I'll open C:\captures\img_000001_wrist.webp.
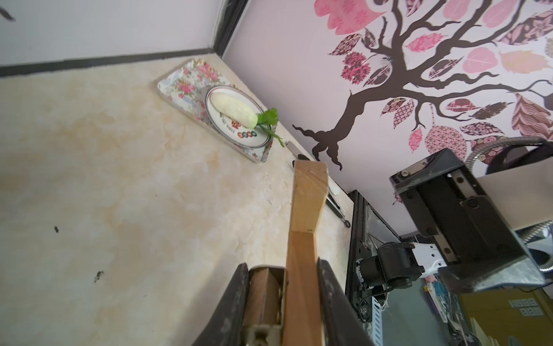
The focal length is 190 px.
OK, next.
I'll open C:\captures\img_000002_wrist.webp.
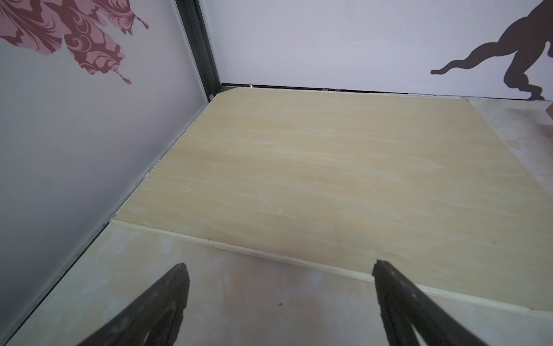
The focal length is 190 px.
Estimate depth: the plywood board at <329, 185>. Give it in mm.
227 millimetres

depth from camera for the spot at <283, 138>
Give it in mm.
290 millimetres

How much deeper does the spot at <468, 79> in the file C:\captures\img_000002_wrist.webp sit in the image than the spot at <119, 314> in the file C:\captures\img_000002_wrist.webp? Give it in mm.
298 millimetres

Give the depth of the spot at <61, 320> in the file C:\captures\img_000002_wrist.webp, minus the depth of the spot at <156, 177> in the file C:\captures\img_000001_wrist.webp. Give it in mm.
-184 millimetres

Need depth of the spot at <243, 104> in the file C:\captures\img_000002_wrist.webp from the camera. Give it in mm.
363 millimetres

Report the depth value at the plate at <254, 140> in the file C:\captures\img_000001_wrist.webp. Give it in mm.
542 millimetres

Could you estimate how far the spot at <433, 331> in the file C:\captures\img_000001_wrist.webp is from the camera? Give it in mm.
622 millimetres

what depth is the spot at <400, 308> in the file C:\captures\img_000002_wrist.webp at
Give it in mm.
77 millimetres

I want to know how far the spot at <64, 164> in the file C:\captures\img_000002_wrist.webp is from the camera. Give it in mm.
230 millimetres

